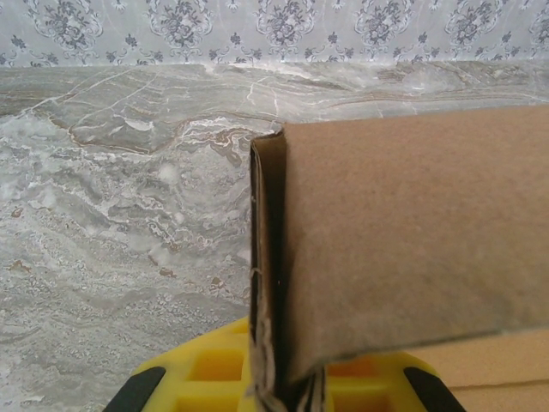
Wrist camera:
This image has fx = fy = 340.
(1) What's the camera depth reading for the point at x=241, y=140?
Solution: 307mm
(2) How far is the point at x=83, y=239 from the point at x=350, y=117?
Solution: 258mm
(3) How far back from the point at x=83, y=239 is the point at x=357, y=35 along the optical axis?
Solution: 166mm
(4) Looking at this photo, what's the depth of the point at x=203, y=91?
Solution: 348mm
(5) Let me know the depth of the point at x=254, y=106.
Solution: 338mm
(6) Not the pixel distance, the real one: how far is the point at x=203, y=91 from the point at x=87, y=190?
Solution: 154mm
(7) Looking at this photo, what's the depth of the point at x=350, y=117?
Solution: 337mm
